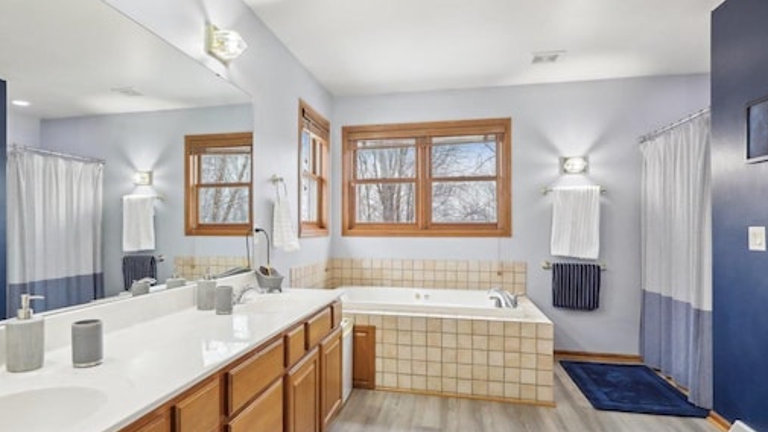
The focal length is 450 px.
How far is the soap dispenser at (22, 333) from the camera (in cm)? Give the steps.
Edges: (24, 293), (24, 372)
True size ≈ 21.6 cm
Size in pixels = 372 - 293 = 79 px
Depth = focal length * true size / size in pixels = 450 * 21.6 / 79 = 123.0 cm
